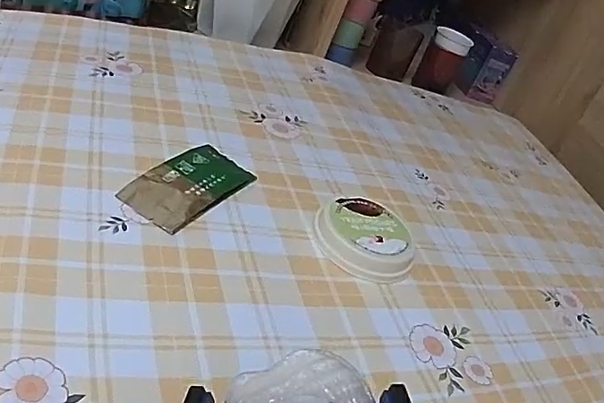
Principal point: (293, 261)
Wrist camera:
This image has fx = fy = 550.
Prompt: Relative to the camera, where is the round cream lid? Axes are x right, y down, z forward; units are inches.
Response: (2.1, -0.5, 16.3)

